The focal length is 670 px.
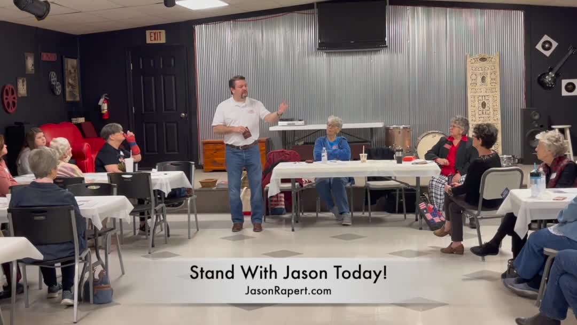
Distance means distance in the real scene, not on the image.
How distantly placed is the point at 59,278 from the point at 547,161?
12.1ft

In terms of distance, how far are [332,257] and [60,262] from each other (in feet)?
7.43

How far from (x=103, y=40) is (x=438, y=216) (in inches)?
312

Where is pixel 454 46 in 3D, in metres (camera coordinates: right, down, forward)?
(2.81, -1.96, 11.32)

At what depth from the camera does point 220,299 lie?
4.36 meters

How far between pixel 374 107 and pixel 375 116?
0.16 m

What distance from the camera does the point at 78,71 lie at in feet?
40.2

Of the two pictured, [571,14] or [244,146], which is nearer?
[244,146]

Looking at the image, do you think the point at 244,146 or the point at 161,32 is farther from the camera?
the point at 161,32

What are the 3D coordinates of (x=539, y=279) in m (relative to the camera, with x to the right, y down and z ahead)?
(1.55, 0.72, 4.14)

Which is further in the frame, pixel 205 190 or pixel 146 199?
pixel 205 190

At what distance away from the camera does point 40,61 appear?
1090cm

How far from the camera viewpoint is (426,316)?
155 inches

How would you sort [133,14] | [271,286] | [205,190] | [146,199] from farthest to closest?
[133,14] > [205,190] > [146,199] > [271,286]

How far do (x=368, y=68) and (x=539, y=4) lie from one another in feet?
9.66

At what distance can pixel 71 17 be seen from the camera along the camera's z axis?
10.1 metres

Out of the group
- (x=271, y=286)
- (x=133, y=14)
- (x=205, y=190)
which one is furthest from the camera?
(x=133, y=14)

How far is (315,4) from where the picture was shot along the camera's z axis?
11359 millimetres

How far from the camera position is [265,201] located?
24.4ft

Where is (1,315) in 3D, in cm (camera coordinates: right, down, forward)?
(-158, 84, 369)

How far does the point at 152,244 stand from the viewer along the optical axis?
6.25m

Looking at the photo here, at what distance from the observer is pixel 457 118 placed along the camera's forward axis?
21.2 feet

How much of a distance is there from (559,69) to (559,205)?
7764mm
